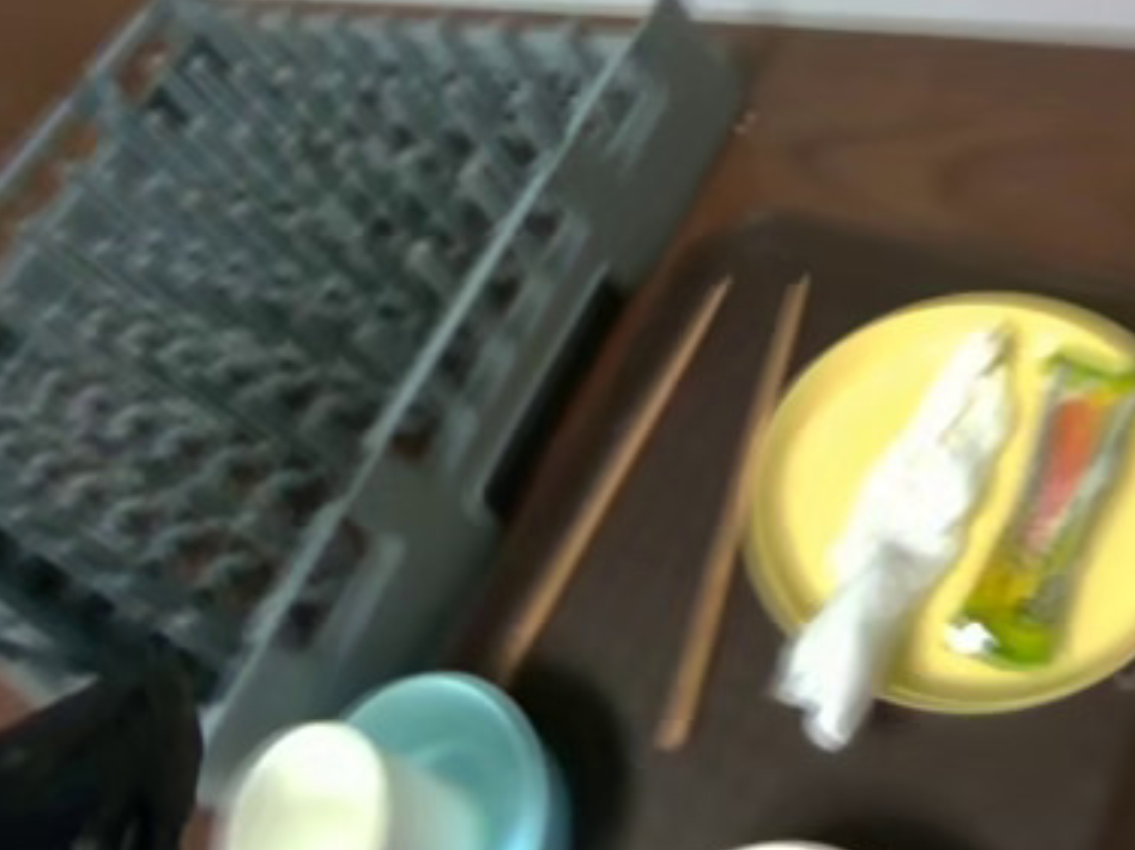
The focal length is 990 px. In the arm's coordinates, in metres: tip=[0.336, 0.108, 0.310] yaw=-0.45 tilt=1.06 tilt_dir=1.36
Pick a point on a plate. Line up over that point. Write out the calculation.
Plate: at (842, 412)
Where the gripper would land: below the picture
Gap right in the picture ≈ -0.040 m
Gap up in the picture ≈ 0.221 m
Picture right, in the arm's axes = (cos(yaw), sin(yaw)) = (cos(-0.45), sin(-0.45)) = (0.900, -0.435)
Picture up, in the arm's axes = (-sin(yaw), cos(yaw)) = (0.435, 0.900)
Move = gap right × picture right + gap up × picture up = -0.040 × (0.900, -0.435) + 0.221 × (0.435, 0.900) = (0.060, 0.216) m
New position = tip + move = (0.336, 0.108) + (0.060, 0.216) = (0.396, 0.324) m
Distance to move = √(0.060² + 0.216²) = 0.224 m
Lined up already (within 0.02 m)? 0.224 ≥ 0.02, so no
